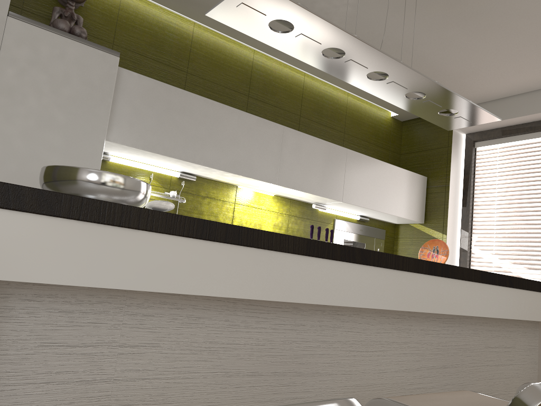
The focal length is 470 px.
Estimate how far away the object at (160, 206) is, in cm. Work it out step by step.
Edges: (146, 203), (174, 208)
Physical span ≈ 17.8 cm
Span in the image = √((174 - 146)² + (208 - 203)²) = 28 px
Distance from the camera = focal length × physical span / span in the image = 470 × 17.8 / 28 = 298.8 cm
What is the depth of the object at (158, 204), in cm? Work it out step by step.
Edges: (145, 205), (174, 205)
Physical span ≈ 18.3 cm
Span in the image = 174 - 145 = 29 px
Distance from the camera = focal length × physical span / span in the image = 470 × 18.3 / 29 = 296.6 cm
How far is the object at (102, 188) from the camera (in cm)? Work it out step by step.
Edges: (39, 174), (150, 195)
Physical span ≈ 33.5 cm
Span in the image = √((150 - 39)² + (195 - 174)²) = 113 px
Distance from the camera = focal length × physical span / span in the image = 470 × 33.5 / 113 = 139.3 cm
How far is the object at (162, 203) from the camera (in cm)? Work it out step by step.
Edges: (146, 204), (174, 205)
Physical span ≈ 18.0 cm
Span in the image = √((174 - 146)² + (205 - 204)²) = 28 px
Distance from the camera = focal length × physical span / span in the image = 470 × 18.0 / 28 = 302.1 cm
